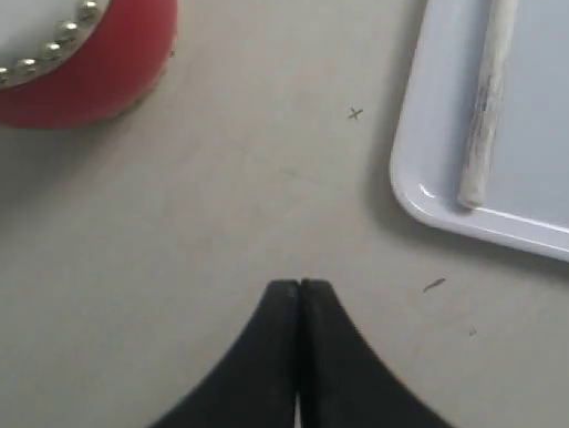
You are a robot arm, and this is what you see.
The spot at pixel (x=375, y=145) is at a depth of 12.4 inches.
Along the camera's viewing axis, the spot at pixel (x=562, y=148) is 12.0 inches out.
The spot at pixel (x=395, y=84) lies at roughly 12.4 inches from the camera.
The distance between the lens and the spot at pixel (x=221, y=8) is 12.7 inches.
